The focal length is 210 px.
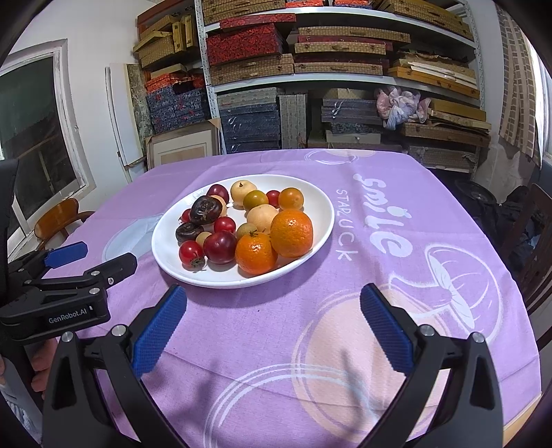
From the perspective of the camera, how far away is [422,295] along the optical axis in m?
0.18

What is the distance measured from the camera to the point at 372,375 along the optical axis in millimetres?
131

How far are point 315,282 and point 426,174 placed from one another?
0.45 meters

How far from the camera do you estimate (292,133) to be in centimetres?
127.4

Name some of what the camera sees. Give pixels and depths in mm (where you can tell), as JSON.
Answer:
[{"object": "window", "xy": [33, 137]}, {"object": "purple cloth", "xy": [396, 275], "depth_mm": 211}]

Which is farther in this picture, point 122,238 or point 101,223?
point 101,223

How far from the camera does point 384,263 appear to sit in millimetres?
223

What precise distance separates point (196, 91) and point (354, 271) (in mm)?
1561

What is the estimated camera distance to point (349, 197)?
363mm

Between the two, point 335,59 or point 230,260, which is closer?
point 230,260

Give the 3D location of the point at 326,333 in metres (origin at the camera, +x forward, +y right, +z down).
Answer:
(0.173, 0.049, 0.097)

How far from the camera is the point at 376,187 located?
38.7 centimetres

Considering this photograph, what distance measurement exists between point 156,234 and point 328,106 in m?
1.22

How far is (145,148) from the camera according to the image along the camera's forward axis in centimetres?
139.6

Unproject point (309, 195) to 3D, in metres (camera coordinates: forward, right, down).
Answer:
(0.327, 0.058, -0.050)

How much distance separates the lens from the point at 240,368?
6.03 inches

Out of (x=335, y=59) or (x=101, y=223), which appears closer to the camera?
(x=101, y=223)

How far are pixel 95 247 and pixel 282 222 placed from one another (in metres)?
0.41
